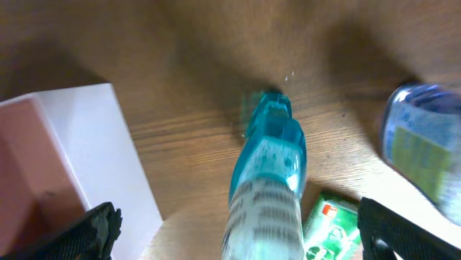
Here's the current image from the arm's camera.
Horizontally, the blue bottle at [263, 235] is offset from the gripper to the right.
